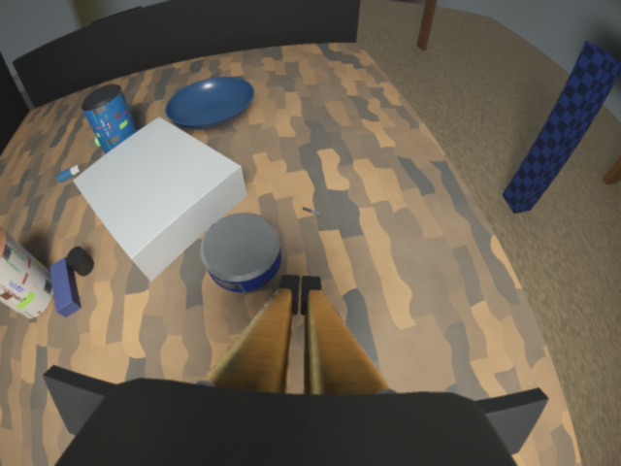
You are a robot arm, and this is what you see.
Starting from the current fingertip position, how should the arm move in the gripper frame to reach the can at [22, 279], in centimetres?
left: 32.4 centimetres, down: 4.7 centimetres, forward: 8.9 centimetres

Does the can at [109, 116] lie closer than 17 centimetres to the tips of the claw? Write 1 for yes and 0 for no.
0

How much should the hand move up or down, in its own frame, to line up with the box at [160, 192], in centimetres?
up: 3.2 centimetres

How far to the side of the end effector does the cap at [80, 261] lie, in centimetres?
left: 27.1 centimetres

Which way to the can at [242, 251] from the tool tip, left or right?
left

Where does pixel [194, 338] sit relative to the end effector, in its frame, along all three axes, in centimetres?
left: 11.2 centimetres, down: 11.0 centimetres, forward: 11.6 centimetres

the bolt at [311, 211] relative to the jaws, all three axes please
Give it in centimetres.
right: 1.0 centimetres, up: 0.2 centimetres, forward: 22.9 centimetres

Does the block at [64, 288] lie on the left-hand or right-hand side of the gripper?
left

